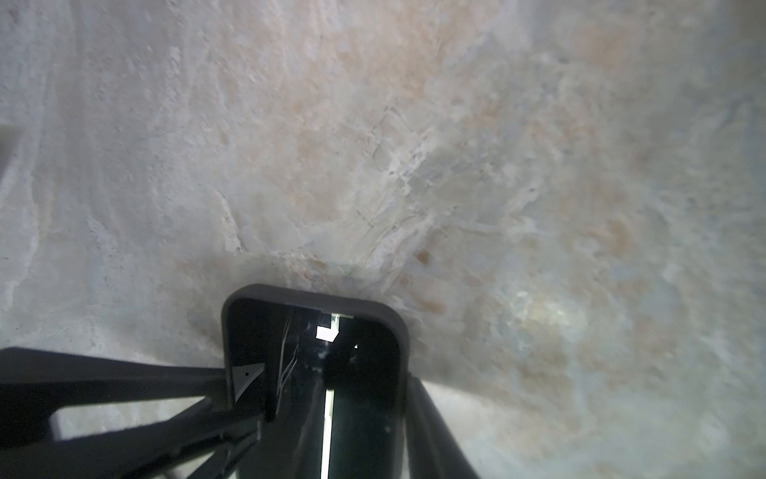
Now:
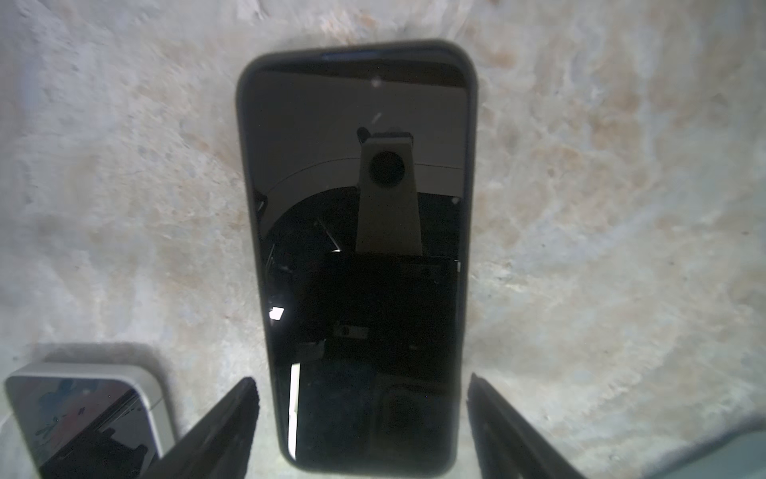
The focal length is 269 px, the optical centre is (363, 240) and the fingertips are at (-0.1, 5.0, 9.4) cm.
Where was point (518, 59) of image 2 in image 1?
[448, 308]
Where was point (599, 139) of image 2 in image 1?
[529, 385]
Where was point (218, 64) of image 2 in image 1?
[213, 278]
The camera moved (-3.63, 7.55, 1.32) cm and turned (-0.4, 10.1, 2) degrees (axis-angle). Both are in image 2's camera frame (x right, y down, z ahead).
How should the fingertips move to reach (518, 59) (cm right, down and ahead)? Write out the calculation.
In image 1: (448, 308)
Lens distortion: small
Corrected for the turn = (448, 308) rotated by (0.4, -10.1, -2) degrees = (400, 301)
Disparity in y = 301 - 59 = 242 px
Pixels from centre = 301 - 240 = 61 px
Depth = (focal length × move down - pixels from centre × move ahead) / disparity = (269 × 7.55 - 61 × 1.32) / 242 = (2030.95 - 80.52) / 242 = 1950.43 / 242 = 8.1 cm
Right of the camera ≈ 4.7 cm
Down from the camera ≈ -5.1 cm
From the fingertips = (right, down, depth) - fingertips = (4.7, -5.1, 8.1) - (-0.1, 5.0, 9.4) = (4.8, -10.1, -1.3) cm
Between the fingers? no
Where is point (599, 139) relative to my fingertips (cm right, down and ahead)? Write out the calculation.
In image 1: (529, 385)
Lens distortion: small
Corrected for the turn = (529, 385) rotated by (0.4, -10.1, -2) degrees = (473, 366)
Disparity in y = 366 - 139 = 227 px
Pixels from centre = 366 - 240 = 126 px
Depth = (focal length × move down - pixels from centre × move ahead) / disparity = (269 × 7.55 - 126 × 1.32) / 227 = (2030.95 - 166.32) / 227 = 1864.63 / 227 = 8.2 cm
Right of the camera ≈ 7.2 cm
Down from the camera ≈ -2.9 cm
From the fingertips = (right, down, depth) - fingertips = (7.2, -2.9, 8.2) - (-0.1, 5.0, 9.4) = (7.3, -7.9, -1.2) cm
Between the fingers? no
